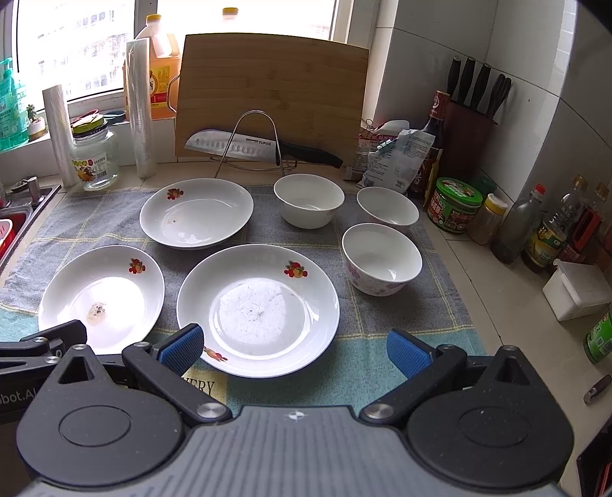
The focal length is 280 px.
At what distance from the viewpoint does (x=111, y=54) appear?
0.481 meters

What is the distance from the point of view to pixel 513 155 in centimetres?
42.9

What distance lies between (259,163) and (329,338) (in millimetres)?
430

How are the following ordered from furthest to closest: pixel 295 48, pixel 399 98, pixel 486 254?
pixel 399 98 > pixel 486 254 > pixel 295 48

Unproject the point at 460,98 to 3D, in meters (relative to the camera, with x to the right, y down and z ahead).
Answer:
(0.368, -0.368, 0.480)

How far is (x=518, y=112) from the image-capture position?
389 mm

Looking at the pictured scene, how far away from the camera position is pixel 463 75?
0.438m

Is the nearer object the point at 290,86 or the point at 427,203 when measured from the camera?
the point at 290,86

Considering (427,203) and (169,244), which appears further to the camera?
(427,203)

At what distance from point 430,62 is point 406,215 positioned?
0.376 metres

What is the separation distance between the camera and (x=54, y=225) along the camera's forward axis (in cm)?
39.7

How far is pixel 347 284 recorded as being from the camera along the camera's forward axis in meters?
0.387

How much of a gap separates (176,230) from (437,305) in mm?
412

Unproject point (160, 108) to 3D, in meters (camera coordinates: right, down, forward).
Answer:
(-0.294, -0.334, 0.502)

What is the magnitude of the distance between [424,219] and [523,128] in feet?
1.000

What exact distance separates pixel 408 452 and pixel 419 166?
22.60 inches

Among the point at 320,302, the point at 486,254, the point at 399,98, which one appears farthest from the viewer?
the point at 399,98

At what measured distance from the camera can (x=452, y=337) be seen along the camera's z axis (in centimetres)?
33.7

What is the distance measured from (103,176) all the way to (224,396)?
515 mm

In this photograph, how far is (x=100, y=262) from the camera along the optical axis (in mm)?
331

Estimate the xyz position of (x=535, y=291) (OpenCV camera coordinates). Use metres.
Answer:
(0.488, 0.058, 0.425)

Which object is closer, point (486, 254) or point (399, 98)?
point (486, 254)

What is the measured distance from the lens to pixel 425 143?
0.488m
